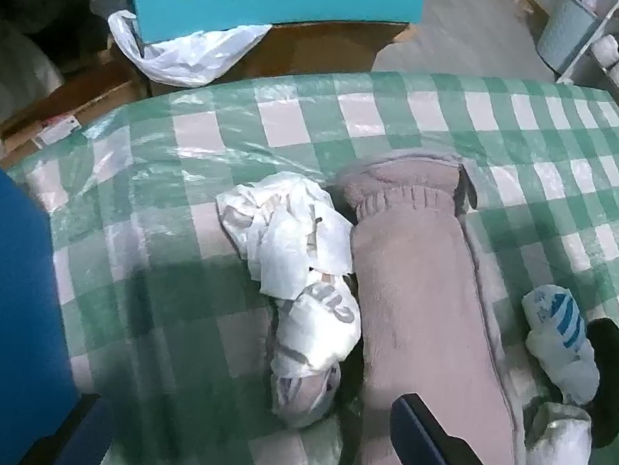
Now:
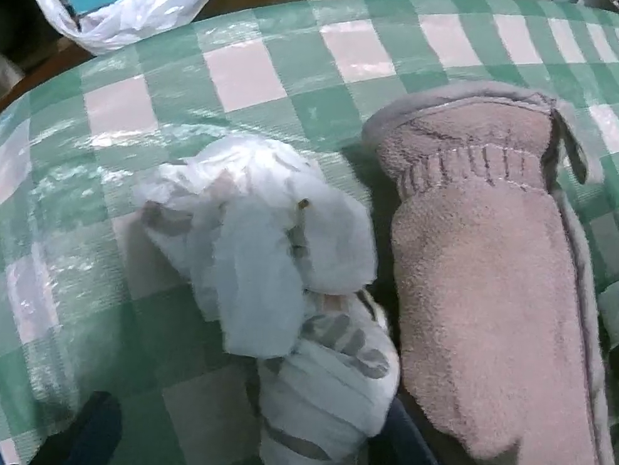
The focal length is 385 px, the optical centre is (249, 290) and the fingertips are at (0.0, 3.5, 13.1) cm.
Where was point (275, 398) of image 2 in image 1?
[285, 327]
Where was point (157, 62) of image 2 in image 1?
[225, 104]
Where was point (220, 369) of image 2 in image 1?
[256, 309]
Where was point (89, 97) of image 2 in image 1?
[176, 120]
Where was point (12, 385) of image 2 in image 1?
[99, 310]
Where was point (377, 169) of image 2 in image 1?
[344, 201]
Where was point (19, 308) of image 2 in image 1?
[114, 256]
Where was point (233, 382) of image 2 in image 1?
[263, 319]
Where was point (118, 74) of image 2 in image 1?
[197, 107]
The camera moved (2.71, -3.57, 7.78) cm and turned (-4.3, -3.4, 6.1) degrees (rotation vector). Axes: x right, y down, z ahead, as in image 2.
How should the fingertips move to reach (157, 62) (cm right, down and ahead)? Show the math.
Match in image 1: (225, 104)
Lens distortion: too large to triangulate
Depth by eye ≈ 15.5 cm
Right of the camera ≈ -4.4 cm
Down from the camera ≈ -10.7 cm
From the fingertips = (right, down, depth) - fingertips = (-4.4, -10.7, 15.5) - (0.0, 3.5, 13.1) = (-4.4, -14.2, 2.4) cm
Between the fingers? no
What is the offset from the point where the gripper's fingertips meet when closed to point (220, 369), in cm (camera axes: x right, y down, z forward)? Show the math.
Match in image 1: (256, 309)
Lens distortion: small
Without the rotation = (256, 309) rotated by (4.3, 3.4, -6.1) degrees = (279, 278)
Parallax in y = 278 - 369 = -91 px
Pixels from centre = 278 - 290 = -12 px
Depth = (focal length · move down - pixels from centre · move ahead) / parallax = (385 · (-3.57) - (-12) · 7.78) / (-91) = (-1374.45 - (-93.36)) / (-91) = -1281.09 / (-91) = 14.1 cm
Right of the camera = (x - centre x) · depth / focal length = (220 - 249) · 14.1 / 385 = -1.1 cm
Down from the camera = (y - centre y) · depth / focal length = (369 - 290) · 14.1 / 385 = 2.9 cm
From the fingertips = (right, down, depth) - fingertips = (-1.1, 2.9, 14.1) - (0.0, 3.5, 13.1) = (-1.1, -0.6, 1.0) cm
Between the fingers? maybe
